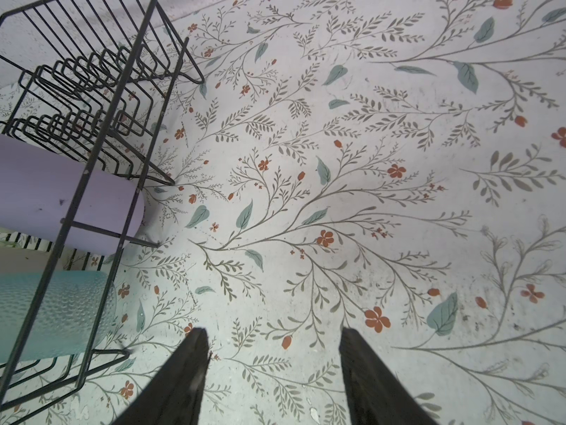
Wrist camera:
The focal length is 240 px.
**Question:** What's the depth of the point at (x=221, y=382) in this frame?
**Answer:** 22.2 centimetres.

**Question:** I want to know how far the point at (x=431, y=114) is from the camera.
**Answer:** 23.7 centimetres.

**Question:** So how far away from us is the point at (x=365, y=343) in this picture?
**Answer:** 8.3 centimetres.

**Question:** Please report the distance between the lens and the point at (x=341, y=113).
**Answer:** 26.4 centimetres.

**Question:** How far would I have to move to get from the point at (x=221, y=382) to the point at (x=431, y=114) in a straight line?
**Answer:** 31.2 centimetres.

